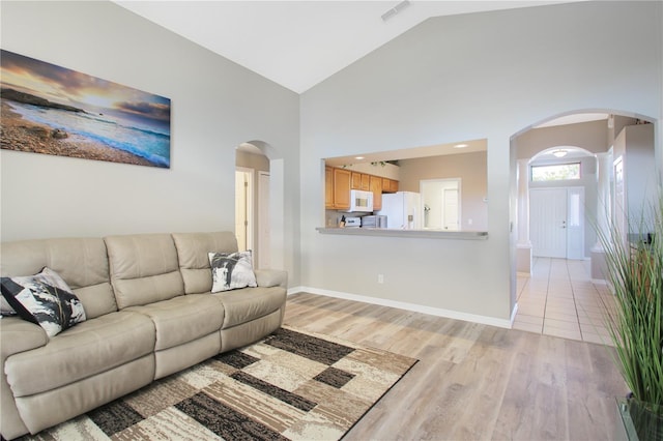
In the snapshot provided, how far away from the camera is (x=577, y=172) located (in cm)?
813

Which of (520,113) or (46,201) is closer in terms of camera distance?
(46,201)

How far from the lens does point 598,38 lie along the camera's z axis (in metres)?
2.99

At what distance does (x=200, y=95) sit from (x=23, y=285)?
2.50 m

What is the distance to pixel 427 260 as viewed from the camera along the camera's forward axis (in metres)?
4.01

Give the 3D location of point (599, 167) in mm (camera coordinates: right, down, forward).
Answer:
(5152, -1026, 6250)

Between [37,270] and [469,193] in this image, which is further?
[469,193]

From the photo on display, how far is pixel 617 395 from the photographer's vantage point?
2150mm

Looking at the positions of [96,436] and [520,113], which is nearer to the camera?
[96,436]

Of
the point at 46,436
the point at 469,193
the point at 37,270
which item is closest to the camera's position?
the point at 46,436

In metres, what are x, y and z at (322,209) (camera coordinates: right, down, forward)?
(-0.13, -0.17, 4.95)

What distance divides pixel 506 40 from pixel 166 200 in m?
3.92

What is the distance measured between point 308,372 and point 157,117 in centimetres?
278

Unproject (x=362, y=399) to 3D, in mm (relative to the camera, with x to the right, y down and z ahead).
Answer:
(201, 1176, 2139)

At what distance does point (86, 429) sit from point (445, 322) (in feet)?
10.6

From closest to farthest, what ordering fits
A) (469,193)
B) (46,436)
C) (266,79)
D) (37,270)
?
(46,436), (37,270), (266,79), (469,193)

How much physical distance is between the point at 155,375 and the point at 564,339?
3.63 metres

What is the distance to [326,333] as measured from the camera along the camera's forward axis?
129 inches

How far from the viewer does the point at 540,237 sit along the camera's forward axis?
8828mm

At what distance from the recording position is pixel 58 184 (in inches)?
103

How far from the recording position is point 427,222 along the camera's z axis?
27.3 ft

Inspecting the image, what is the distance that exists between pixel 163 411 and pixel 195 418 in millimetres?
235

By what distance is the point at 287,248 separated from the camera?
4.88m
